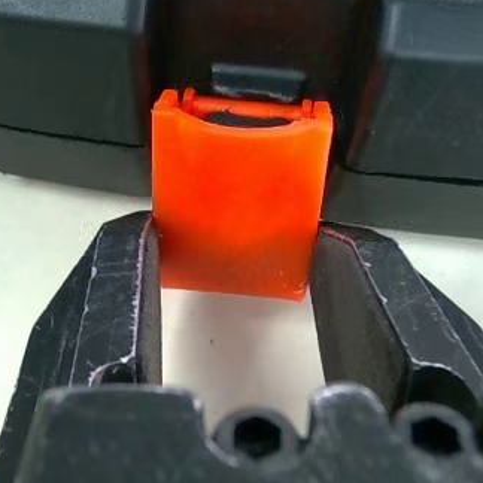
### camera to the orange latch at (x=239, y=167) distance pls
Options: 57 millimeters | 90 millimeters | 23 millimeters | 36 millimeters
90 millimeters

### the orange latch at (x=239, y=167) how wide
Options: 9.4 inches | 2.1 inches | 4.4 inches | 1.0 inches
1.0 inches

